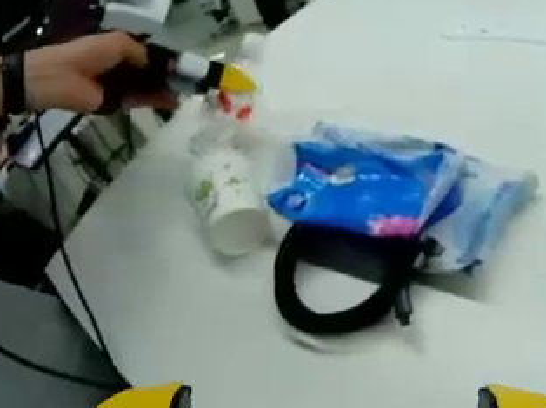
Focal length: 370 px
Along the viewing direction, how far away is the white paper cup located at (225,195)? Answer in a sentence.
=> It's roughly 30.5 cm from the lens.
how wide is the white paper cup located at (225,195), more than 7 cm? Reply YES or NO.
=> NO.
